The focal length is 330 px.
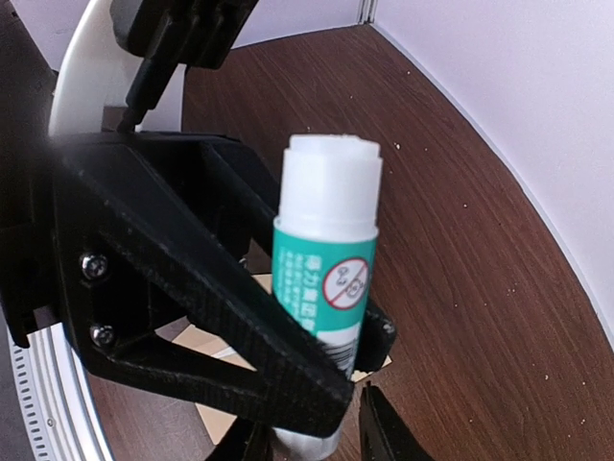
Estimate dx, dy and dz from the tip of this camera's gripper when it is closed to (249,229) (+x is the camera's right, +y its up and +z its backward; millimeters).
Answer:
(-20, 54, -2)

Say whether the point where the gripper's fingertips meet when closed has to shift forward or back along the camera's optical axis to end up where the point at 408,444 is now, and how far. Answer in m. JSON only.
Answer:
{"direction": "back", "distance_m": 0.032}

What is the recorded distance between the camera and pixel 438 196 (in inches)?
17.81

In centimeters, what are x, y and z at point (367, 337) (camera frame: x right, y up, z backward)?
(1.3, -2.5, -7.1)

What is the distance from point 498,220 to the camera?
44.3 centimetres

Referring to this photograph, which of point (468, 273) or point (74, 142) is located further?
point (468, 273)

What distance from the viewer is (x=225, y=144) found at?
104 mm

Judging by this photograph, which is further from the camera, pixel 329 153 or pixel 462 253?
pixel 462 253

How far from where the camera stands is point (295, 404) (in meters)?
0.05

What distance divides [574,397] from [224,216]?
527 millimetres

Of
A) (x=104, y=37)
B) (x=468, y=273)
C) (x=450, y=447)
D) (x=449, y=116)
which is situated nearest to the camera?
(x=104, y=37)

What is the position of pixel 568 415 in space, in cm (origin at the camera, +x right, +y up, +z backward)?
(36.6, -26.6, -30.9)

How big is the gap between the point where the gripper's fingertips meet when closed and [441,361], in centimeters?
31.5

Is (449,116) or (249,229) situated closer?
(249,229)

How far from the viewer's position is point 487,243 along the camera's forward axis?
1.387ft

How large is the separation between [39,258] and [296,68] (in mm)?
585

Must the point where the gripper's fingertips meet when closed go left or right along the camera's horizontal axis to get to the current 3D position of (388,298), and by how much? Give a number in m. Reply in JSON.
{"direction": "right", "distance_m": 0.090}

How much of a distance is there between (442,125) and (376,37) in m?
0.29

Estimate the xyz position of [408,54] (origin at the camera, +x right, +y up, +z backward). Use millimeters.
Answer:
(212, 382, -625)

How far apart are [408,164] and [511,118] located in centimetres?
22.6

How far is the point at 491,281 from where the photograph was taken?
1.301ft

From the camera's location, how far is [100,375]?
0.07 meters

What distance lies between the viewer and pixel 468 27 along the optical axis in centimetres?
47.1

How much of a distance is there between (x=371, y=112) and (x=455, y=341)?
0.38 meters

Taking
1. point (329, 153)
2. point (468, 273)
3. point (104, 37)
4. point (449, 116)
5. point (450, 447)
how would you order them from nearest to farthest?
1. point (329, 153)
2. point (104, 37)
3. point (450, 447)
4. point (468, 273)
5. point (449, 116)

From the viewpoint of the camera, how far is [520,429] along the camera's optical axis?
0.30 metres

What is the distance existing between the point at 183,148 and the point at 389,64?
62.0 centimetres
